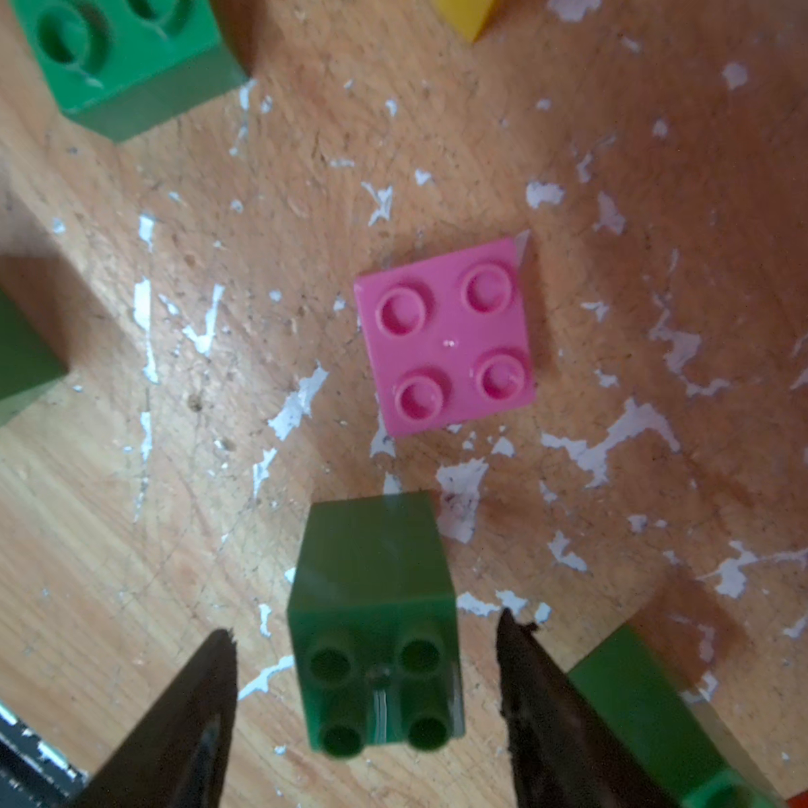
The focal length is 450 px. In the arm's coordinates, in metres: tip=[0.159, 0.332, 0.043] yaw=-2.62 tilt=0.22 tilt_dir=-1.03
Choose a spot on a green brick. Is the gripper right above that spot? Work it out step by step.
Green brick: pixel (369, 558)
Spot straight below the gripper: (372, 655)
Offset right in the image ≈ 0.000 m
Offset up in the image ≈ 0.020 m
Image right, in the arm's axes = (cos(yaw), sin(yaw)) = (cos(-2.62), sin(-2.62)) = (-0.867, -0.498)
Image up, in the arm's axes = (-sin(yaw), cos(yaw)) = (0.498, -0.867)
Move = offset right × image right + offset up × image up = 0.000 × (-0.867, -0.498) + 0.020 × (0.498, -0.867) = (0.010, -0.017) m
Target = tip + move = (0.159, 0.332) + (0.010, -0.017) = (0.169, 0.315) m
Distance to move = √(0.010² + (-0.017)²) = 0.01972 m
Lined up (within 0.02 m)? 0.01972 < 0.02, so yes
